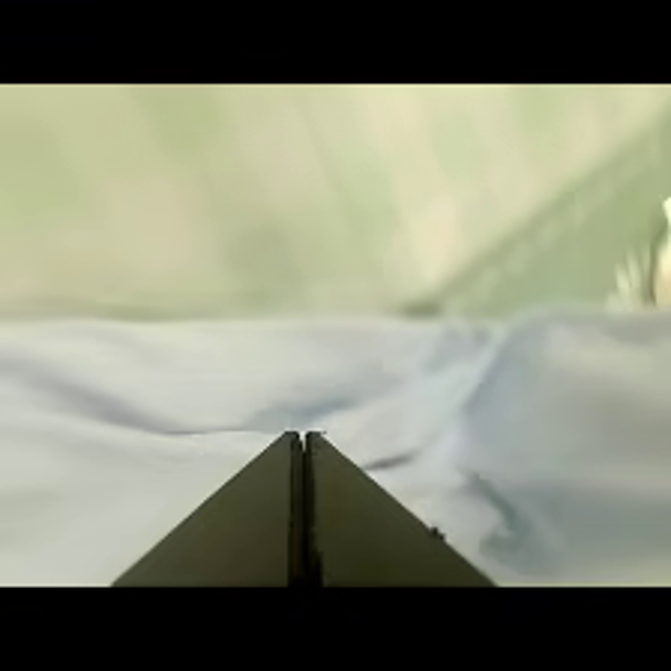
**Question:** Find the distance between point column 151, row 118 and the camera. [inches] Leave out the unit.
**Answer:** 12.2

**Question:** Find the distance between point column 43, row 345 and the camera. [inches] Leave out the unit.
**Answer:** 11.8

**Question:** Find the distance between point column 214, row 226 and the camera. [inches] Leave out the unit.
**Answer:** 13.2

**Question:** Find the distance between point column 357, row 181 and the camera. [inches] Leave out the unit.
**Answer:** 14.9

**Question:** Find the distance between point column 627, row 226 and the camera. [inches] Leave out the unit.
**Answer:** 20.8

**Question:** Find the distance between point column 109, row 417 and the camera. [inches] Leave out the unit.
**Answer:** 12.6

